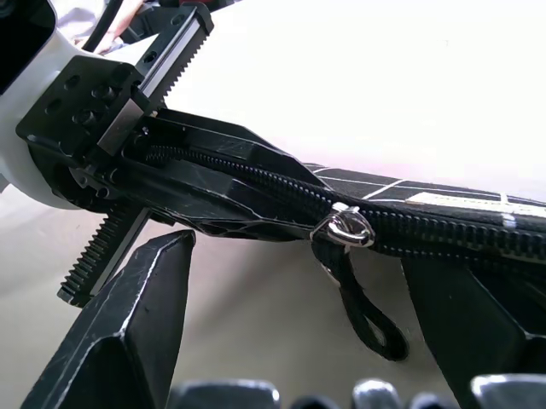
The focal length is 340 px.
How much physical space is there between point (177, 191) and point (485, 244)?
0.085 meters

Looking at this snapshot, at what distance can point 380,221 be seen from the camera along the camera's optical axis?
2.80 inches

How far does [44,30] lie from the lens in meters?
0.112

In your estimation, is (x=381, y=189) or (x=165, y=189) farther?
(x=165, y=189)

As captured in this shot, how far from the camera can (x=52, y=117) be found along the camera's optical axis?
11.2 centimetres

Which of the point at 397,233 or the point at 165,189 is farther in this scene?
the point at 165,189

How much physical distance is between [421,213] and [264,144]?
2.04 inches

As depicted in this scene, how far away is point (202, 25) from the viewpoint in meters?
0.122

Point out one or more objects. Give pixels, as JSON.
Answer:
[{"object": "black pull strap", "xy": [366, 308]}]

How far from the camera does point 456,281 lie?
2.68 inches

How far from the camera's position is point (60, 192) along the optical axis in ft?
0.407

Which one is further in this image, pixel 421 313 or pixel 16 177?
pixel 16 177

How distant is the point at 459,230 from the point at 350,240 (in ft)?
0.069

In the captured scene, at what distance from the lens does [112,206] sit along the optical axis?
133mm

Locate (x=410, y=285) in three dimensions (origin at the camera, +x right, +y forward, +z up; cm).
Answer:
(3.6, 8.6, -2.1)

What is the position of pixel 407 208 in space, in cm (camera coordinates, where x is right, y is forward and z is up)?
(2.9, 7.1, -0.1)

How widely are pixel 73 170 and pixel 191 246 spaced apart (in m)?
0.059

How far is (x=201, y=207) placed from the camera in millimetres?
102
